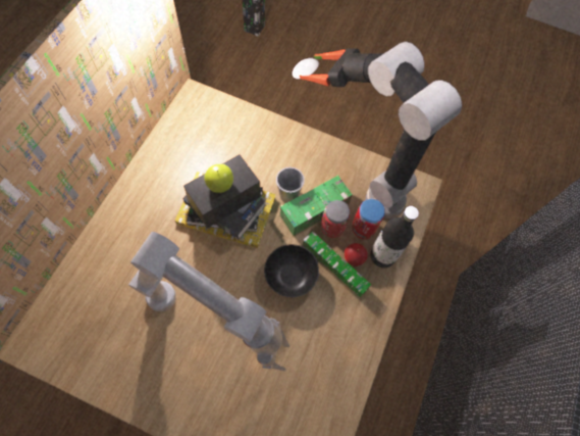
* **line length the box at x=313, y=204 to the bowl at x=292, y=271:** 20 centimeters
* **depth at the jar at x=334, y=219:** 128 centimeters
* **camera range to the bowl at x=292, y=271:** 133 centimeters
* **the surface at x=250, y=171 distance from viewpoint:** 126 centimeters
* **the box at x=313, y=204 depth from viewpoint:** 135 centimeters
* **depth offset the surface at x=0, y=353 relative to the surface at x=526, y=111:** -116 centimeters
